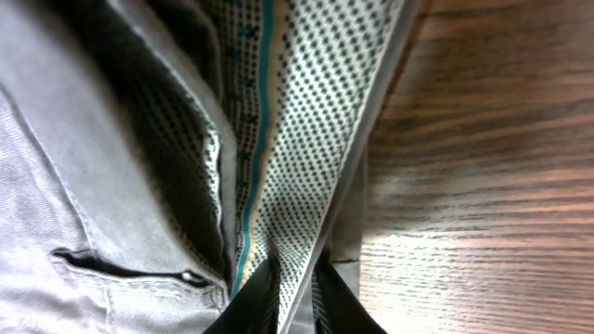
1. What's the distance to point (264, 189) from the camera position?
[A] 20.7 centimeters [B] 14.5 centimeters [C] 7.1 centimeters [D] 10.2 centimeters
[D] 10.2 centimeters
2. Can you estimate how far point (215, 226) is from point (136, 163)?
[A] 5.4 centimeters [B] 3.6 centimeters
[B] 3.6 centimeters
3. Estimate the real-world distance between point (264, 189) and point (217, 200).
1.9 centimeters
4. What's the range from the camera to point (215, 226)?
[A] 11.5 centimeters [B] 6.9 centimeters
[A] 11.5 centimeters
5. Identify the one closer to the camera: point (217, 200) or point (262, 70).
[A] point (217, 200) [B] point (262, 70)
[B] point (262, 70)
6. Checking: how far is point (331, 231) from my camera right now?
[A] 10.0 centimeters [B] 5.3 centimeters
[A] 10.0 centimeters
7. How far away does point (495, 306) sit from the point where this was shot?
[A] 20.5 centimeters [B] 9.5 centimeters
[B] 9.5 centimeters
